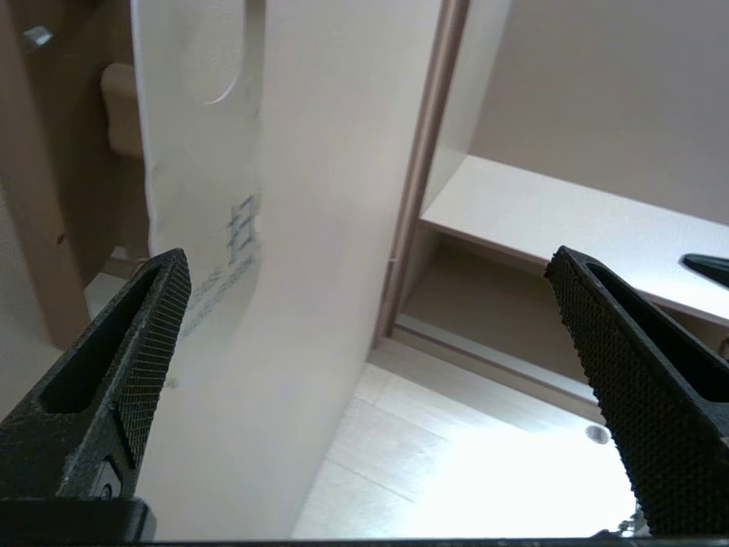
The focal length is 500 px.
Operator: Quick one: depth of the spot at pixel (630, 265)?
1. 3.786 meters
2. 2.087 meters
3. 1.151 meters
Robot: 3.
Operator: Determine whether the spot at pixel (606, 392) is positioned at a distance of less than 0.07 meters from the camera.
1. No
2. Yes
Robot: 1.
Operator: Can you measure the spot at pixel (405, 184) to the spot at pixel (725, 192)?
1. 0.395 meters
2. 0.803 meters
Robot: 2.
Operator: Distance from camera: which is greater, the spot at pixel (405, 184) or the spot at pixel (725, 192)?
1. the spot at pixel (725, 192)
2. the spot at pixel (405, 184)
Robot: 1.
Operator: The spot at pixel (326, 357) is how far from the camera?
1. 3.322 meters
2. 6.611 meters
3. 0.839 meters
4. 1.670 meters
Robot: 3.
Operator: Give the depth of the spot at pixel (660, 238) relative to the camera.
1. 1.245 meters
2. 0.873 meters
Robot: 1.
